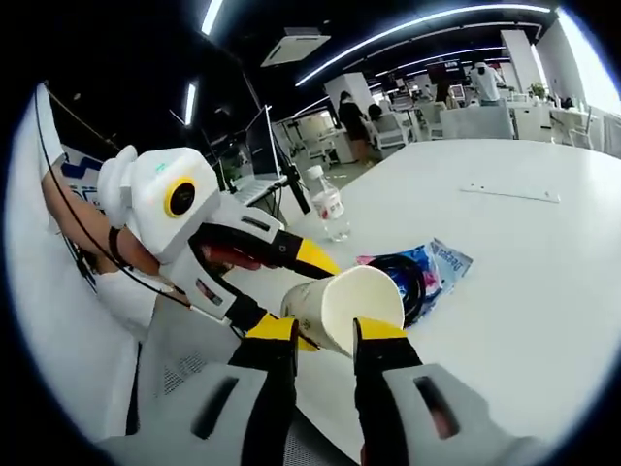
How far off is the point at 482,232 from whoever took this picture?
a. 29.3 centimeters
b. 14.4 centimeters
a.
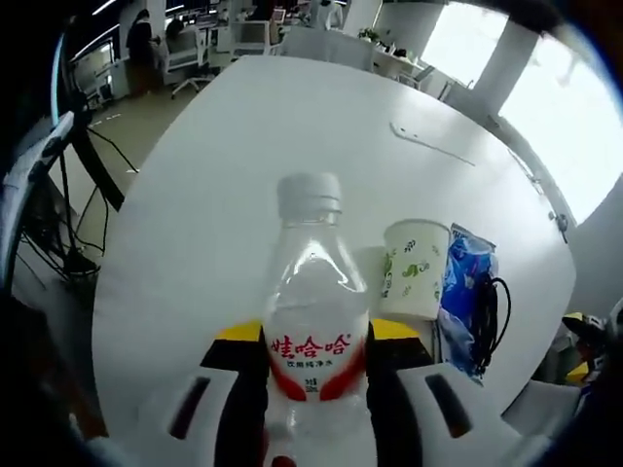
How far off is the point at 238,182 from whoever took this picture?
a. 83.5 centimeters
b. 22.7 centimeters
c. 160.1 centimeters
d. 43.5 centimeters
b.
